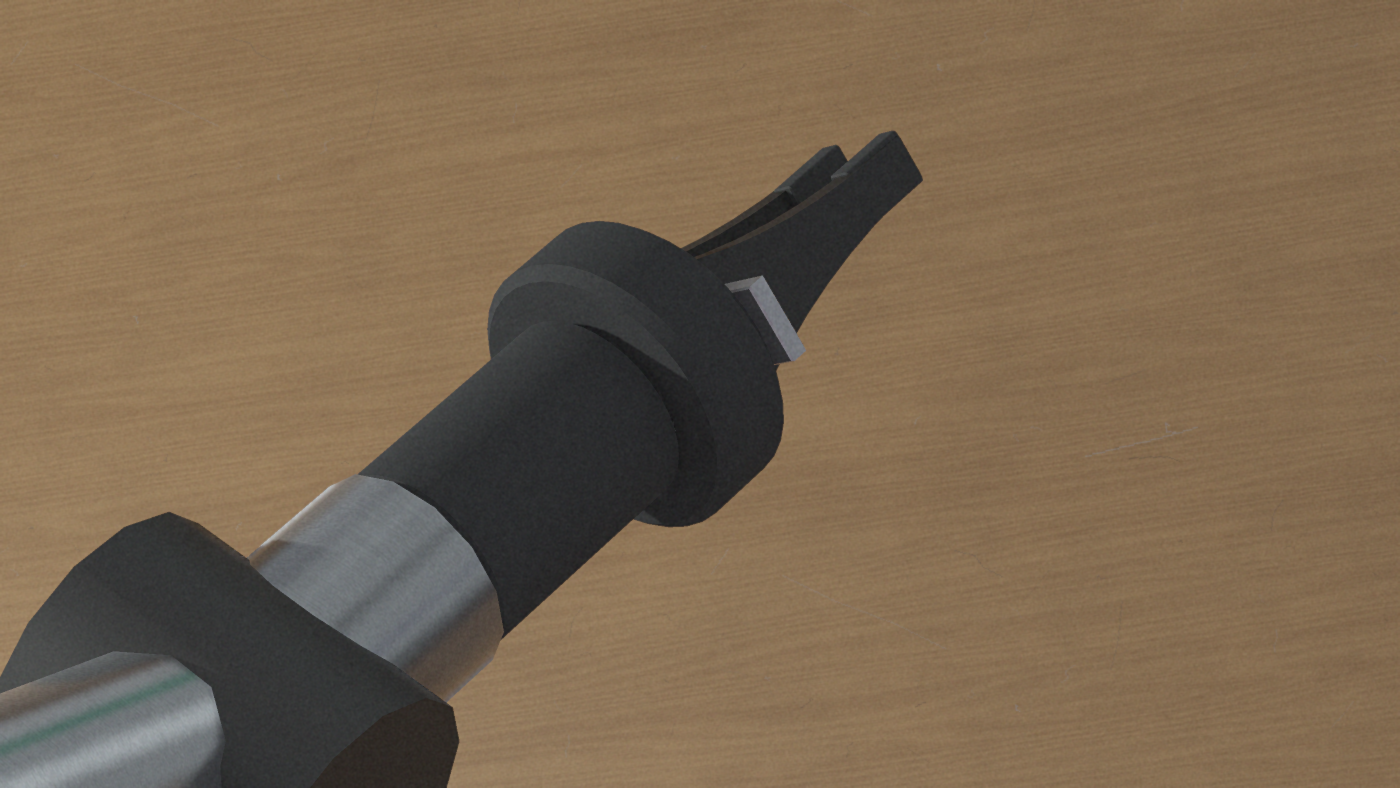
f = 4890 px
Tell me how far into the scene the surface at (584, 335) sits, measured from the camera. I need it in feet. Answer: 4.1 feet
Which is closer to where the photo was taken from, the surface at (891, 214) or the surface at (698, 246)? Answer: the surface at (698, 246)
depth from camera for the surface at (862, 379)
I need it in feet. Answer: 7.3 feet
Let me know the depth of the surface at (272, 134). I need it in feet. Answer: 7.6 feet
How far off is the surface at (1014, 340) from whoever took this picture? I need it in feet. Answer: 7.3 feet
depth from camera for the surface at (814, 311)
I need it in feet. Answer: 7.3 feet
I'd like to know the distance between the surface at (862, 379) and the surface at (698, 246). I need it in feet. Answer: 3.0 feet
